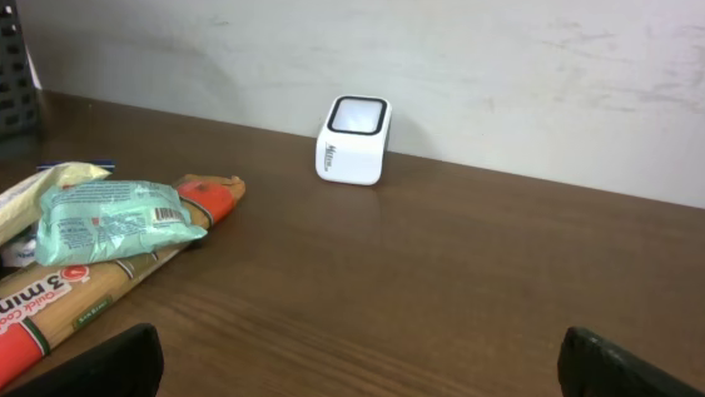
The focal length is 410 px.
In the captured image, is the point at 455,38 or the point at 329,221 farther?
the point at 455,38

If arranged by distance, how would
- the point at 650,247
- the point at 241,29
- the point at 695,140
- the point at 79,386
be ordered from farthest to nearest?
the point at 241,29 → the point at 695,140 → the point at 650,247 → the point at 79,386

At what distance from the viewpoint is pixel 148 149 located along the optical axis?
0.644 metres

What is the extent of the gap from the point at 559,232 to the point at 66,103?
0.945 metres

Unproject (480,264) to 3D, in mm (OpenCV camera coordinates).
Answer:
(129, 67, 406)

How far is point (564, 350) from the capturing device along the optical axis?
94 millimetres

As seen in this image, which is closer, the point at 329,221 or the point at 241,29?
the point at 329,221

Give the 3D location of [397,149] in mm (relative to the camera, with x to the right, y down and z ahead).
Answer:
(74, -79, 661)

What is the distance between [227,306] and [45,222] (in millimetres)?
154

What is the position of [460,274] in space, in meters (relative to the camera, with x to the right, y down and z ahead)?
(0.104, 0.074, 0.391)

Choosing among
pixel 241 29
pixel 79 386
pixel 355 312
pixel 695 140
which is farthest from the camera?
pixel 241 29

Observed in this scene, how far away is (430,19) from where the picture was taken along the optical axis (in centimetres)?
55.4

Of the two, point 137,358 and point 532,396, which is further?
point 532,396

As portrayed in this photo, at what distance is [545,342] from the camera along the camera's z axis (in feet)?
1.048

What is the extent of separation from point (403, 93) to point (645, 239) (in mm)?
366

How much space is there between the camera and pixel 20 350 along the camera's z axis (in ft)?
0.895

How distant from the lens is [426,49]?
1.881 ft

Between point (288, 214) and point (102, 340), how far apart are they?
226 millimetres

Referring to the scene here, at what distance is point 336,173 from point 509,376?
334 mm

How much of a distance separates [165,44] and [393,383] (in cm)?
72.4

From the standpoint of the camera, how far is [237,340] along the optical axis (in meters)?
0.314

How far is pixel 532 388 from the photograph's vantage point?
282 millimetres

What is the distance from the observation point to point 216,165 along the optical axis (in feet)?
1.951
